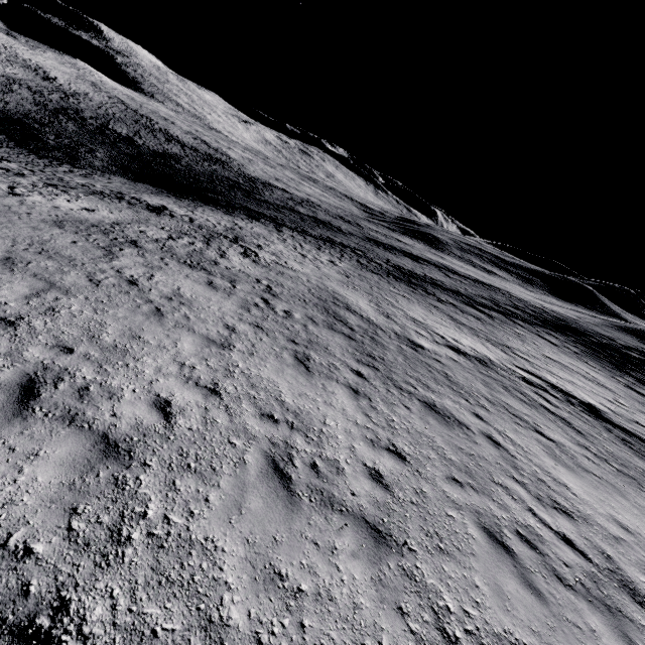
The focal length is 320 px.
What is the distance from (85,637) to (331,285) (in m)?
18.7

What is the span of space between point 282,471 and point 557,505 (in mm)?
6671

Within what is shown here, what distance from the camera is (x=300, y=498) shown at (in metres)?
5.02

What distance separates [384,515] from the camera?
532 centimetres

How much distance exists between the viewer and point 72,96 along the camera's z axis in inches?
3000

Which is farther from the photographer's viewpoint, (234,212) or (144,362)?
(234,212)

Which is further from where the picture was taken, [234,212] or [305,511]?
[234,212]

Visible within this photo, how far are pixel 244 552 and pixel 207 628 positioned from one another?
0.82 m

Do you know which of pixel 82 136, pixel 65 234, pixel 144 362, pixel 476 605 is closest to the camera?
pixel 476 605

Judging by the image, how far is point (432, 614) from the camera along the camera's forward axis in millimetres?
4152

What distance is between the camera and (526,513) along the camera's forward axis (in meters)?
6.73

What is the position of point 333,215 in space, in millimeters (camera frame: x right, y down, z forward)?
(2346, -23796, 71500)

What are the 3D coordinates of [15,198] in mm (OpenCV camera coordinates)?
(-14392, -5837, 15125)

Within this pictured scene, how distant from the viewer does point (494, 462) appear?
8.12 m

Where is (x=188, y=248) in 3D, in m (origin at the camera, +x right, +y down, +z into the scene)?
(-7.16, -3.97, 17.28)

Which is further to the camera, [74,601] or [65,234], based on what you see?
[65,234]

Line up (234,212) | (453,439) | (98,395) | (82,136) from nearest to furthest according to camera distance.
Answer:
(98,395) < (453,439) < (234,212) < (82,136)

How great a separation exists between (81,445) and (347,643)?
4.17 metres

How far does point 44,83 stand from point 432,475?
110909 millimetres

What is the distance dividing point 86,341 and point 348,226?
60.7m

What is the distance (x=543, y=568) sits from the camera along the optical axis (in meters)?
5.52

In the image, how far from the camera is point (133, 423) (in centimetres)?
516

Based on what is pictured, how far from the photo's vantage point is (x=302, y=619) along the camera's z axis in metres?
3.57
